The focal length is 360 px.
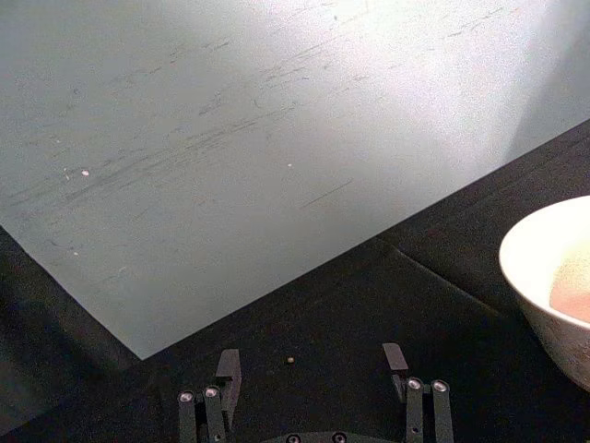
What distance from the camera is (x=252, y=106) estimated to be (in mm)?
646

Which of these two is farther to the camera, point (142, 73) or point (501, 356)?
point (142, 73)

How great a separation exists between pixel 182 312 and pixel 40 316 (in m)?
0.25

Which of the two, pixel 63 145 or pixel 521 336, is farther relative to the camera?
pixel 63 145

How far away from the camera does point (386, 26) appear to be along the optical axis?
2.237 ft

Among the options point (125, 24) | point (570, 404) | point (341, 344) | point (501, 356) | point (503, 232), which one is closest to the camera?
point (570, 404)

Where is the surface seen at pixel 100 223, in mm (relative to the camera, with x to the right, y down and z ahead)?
(-339, 14, 623)

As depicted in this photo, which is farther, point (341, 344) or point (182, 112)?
point (182, 112)

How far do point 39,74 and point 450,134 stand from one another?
775mm

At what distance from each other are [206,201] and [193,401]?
55.2 cm

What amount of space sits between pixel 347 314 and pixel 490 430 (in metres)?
0.15

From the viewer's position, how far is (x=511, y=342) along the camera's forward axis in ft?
0.89

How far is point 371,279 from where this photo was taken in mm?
381

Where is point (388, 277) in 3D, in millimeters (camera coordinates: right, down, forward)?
(95, 63, 375)

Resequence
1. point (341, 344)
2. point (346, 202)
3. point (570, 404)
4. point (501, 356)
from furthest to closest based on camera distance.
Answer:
1. point (346, 202)
2. point (341, 344)
3. point (501, 356)
4. point (570, 404)

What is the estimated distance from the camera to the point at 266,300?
417 millimetres

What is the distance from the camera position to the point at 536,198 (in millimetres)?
405

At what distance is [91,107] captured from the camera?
0.57 m

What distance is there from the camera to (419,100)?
0.75 metres

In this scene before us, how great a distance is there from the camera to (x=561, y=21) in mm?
804

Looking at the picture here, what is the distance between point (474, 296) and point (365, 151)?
476 millimetres

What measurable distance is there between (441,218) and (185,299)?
513 millimetres

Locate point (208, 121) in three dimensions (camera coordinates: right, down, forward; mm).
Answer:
(-152, -164, 630)
